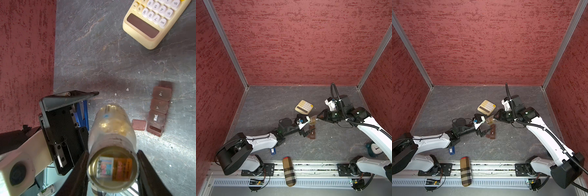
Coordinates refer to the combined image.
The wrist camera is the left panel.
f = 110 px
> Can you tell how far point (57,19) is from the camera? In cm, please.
Roughly 62.5 cm.
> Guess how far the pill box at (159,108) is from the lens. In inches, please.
Roughly 9.8 in.
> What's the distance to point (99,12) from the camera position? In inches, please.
Roughly 15.8 in.
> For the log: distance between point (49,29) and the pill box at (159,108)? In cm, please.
Roughly 73.2 cm.
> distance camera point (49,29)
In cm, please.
Roughly 68.2 cm.
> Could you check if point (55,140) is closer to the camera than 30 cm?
Yep.
